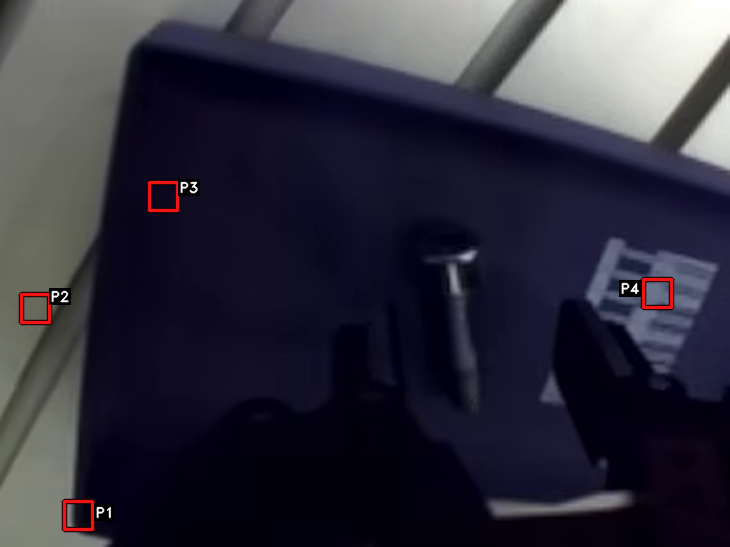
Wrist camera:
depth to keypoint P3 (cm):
17.2
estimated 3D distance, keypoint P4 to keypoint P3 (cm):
12.7
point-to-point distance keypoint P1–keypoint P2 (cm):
5.4
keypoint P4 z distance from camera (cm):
19.7
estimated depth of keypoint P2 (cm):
18.9
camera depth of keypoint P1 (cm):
17.9
